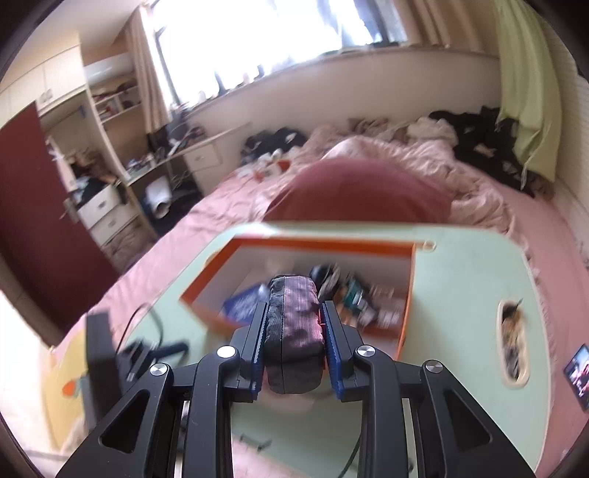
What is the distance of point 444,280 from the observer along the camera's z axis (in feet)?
0.767

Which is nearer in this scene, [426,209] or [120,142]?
[426,209]

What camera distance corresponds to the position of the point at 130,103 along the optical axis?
1.583 meters

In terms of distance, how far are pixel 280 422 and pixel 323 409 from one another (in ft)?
0.138

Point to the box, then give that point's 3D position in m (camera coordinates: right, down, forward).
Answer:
[379,263], at (0.093, 0.015, 0.236)

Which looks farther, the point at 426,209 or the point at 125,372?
the point at 426,209

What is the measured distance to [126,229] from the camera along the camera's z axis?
5.365 feet

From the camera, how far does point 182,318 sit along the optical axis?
0.311 m

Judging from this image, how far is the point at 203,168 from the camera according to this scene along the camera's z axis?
4.908 feet

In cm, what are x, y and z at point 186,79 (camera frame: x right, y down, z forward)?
(-100.8, -159.2, 148.9)

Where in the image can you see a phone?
(580,371)

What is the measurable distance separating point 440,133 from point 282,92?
3.403 feet

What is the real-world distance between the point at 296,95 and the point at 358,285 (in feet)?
4.762

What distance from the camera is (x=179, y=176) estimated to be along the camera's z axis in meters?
1.760

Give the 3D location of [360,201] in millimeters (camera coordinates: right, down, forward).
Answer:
(110, -81, 363)

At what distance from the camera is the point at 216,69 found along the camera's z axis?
1.345 m

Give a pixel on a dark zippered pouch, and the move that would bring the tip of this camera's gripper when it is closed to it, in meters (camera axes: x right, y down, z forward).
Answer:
(292, 323), offset (-0.002, -0.002, -0.027)

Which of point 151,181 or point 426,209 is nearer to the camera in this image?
point 426,209

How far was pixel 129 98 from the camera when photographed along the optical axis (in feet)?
5.140

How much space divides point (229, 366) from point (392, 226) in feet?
1.099
